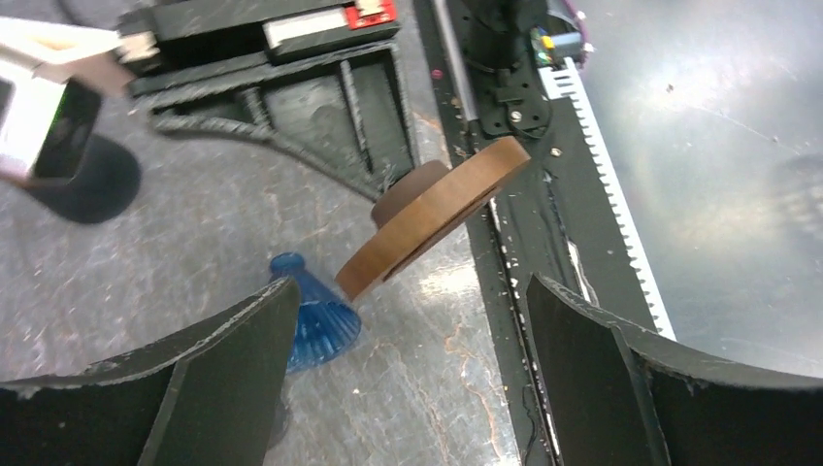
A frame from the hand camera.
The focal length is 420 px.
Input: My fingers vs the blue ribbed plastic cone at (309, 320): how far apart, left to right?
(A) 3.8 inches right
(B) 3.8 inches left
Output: (B)
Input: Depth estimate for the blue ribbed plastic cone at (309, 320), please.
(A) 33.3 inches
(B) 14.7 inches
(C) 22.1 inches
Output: (B)
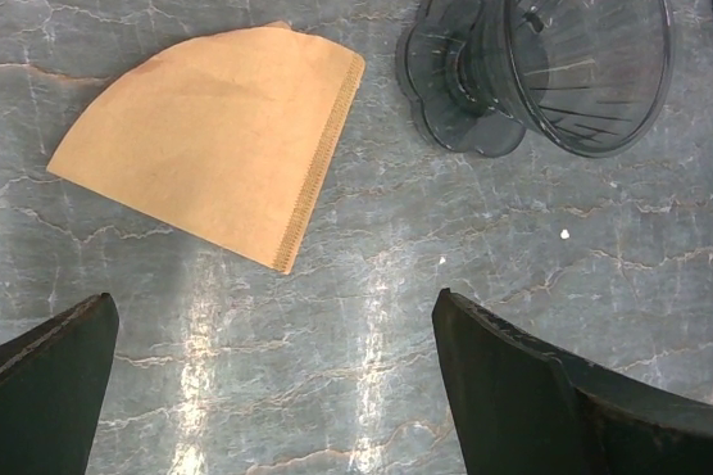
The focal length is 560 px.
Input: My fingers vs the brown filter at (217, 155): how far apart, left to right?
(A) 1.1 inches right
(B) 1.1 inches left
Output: (B)
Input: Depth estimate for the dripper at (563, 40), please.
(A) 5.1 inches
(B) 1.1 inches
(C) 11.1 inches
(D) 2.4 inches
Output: (C)
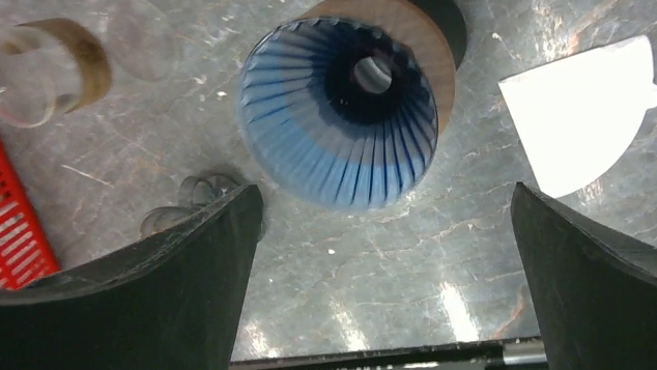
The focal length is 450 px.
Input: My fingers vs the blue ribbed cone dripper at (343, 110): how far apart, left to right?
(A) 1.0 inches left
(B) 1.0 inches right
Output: (A)
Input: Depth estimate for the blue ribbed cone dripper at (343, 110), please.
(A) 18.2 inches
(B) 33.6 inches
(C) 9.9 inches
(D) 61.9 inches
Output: (C)
